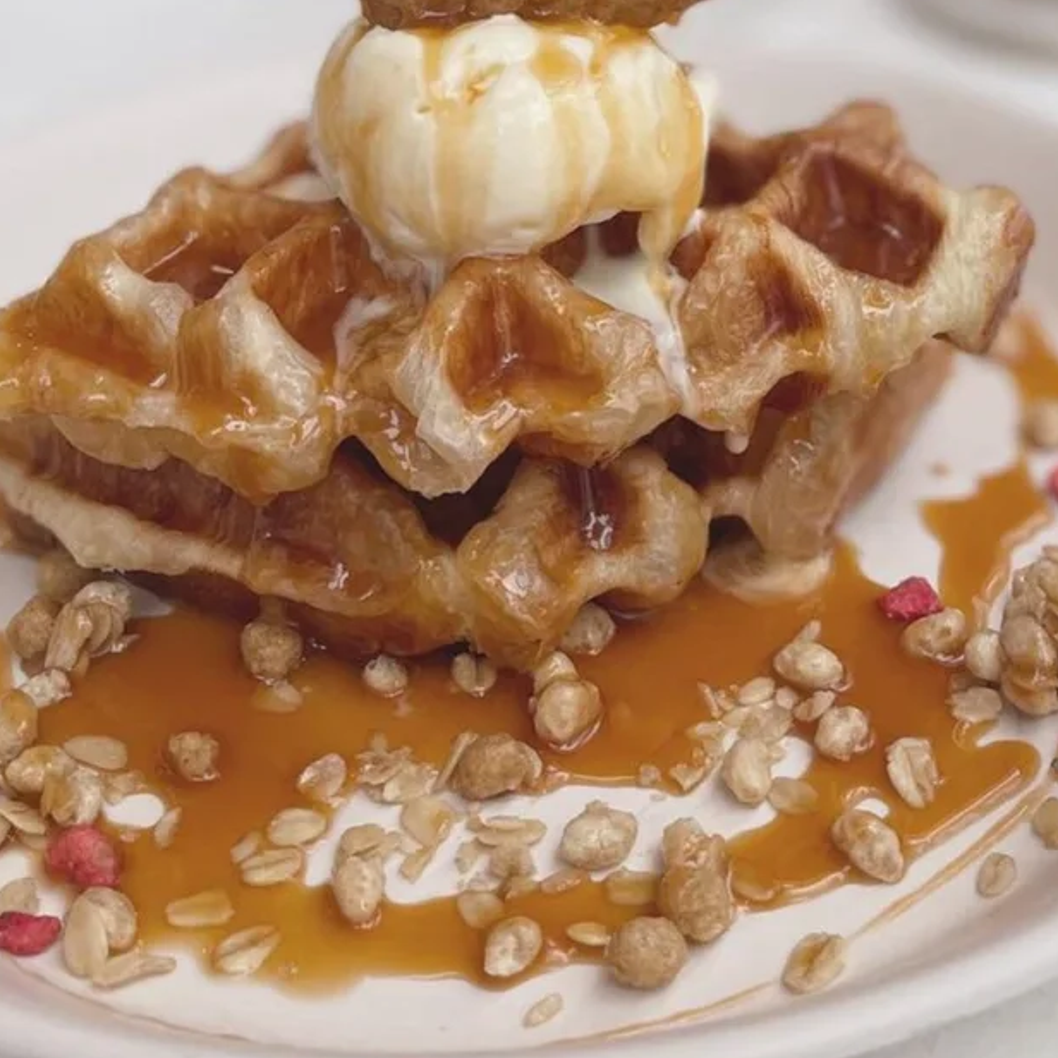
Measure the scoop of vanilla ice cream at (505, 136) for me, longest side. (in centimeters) 4.9
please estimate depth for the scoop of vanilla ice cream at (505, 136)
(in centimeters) 36.0
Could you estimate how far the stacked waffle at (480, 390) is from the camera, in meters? 0.363
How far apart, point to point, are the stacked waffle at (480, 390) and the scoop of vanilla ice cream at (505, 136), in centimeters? 3.2
